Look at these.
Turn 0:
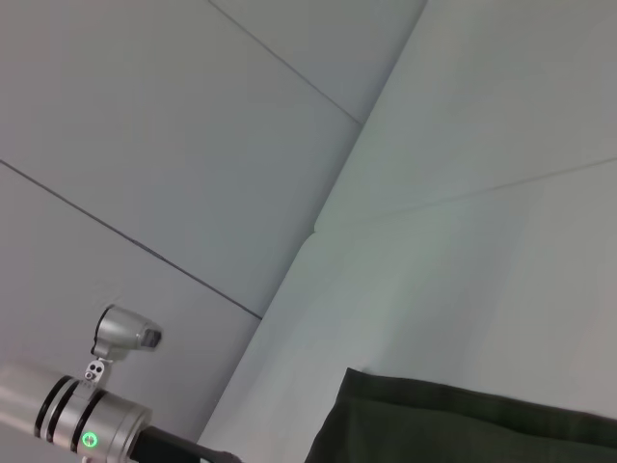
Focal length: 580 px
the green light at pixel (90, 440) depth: 48 cm.
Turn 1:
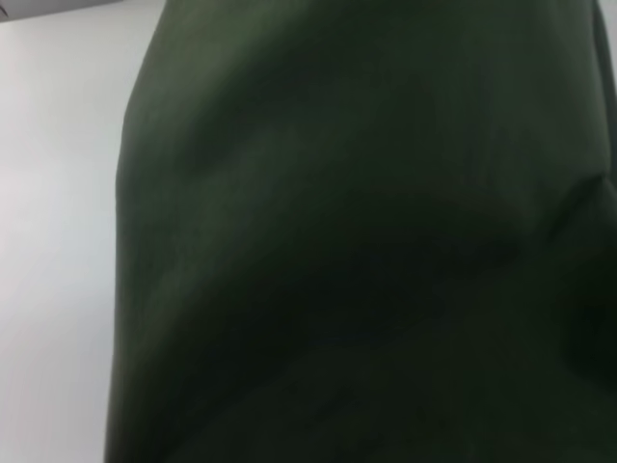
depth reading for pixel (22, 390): 25 cm.
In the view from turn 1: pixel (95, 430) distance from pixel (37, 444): 2 cm.
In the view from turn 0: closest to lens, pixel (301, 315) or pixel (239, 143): Pixel (301, 315).
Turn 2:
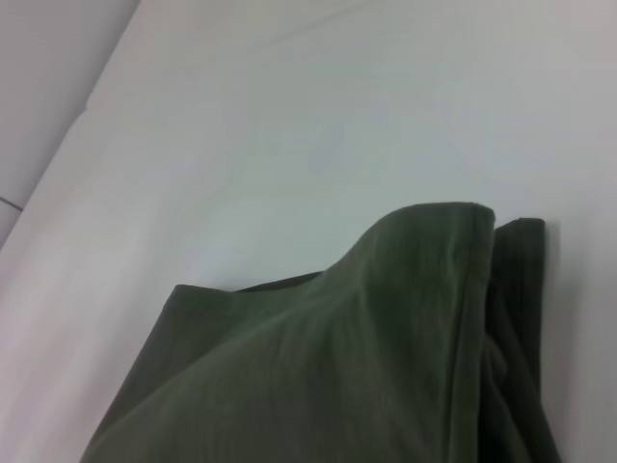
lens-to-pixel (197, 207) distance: 48 cm.
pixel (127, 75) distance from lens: 78 cm.
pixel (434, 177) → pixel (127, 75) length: 59 cm.
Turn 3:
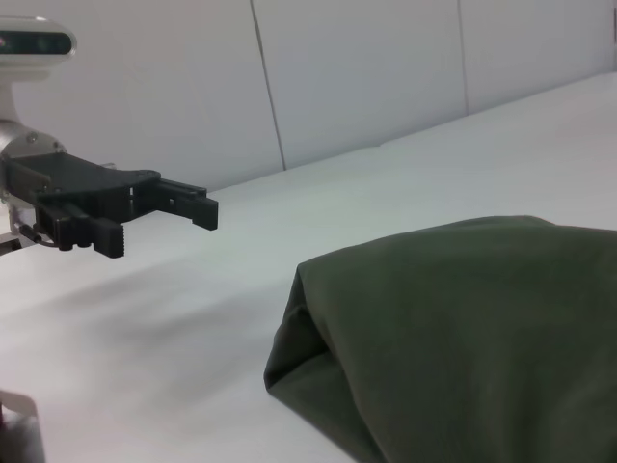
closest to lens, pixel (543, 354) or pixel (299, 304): Pixel (543, 354).
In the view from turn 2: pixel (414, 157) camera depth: 33 cm.
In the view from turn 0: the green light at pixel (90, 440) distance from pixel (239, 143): 57 cm.
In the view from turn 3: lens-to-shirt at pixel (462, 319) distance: 30 cm.
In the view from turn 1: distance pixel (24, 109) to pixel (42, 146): 7 cm.
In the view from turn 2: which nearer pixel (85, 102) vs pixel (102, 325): Pixel (102, 325).
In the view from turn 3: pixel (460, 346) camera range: 28 cm.
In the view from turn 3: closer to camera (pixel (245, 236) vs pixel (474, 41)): Pixel (245, 236).
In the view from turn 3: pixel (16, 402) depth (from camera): 40 cm.
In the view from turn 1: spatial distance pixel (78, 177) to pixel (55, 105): 12 cm.
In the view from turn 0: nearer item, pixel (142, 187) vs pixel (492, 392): Pixel (492, 392).
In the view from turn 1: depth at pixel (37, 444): 23 cm.
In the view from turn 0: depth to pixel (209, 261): 91 cm.
